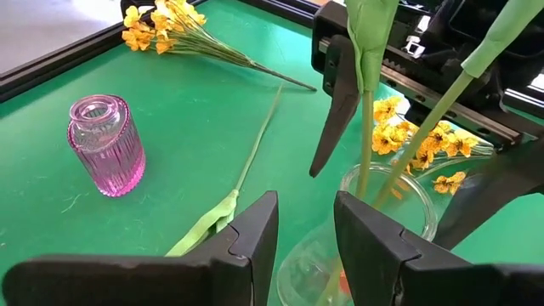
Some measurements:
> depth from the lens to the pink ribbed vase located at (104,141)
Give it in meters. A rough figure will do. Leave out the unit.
0.22
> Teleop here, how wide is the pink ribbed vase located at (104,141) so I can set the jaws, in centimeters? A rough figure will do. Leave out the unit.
5
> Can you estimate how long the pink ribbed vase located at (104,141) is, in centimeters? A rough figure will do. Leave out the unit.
9
